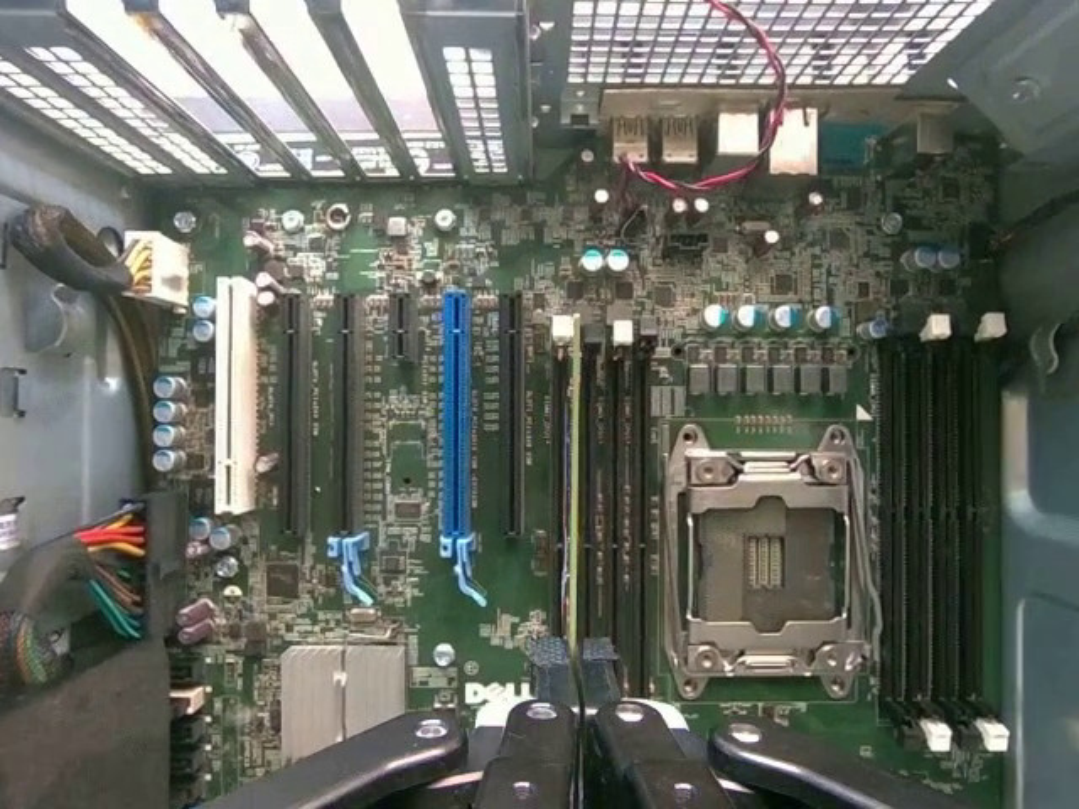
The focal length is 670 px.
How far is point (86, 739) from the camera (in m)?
0.188
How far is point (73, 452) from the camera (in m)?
0.220
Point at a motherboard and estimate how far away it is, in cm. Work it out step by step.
Position in the image: (590, 403)
Endpoints: (164, 476), (993, 473)
Apparent size = √((993 − 164)² + (476 − 473)²) = 829 px
Physical size ≈ 31.9 cm
Distance = focal length × physical size ÷ apparent size = 670 × 31.9 ÷ 829 = 25.8 cm
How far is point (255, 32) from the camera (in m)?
0.156
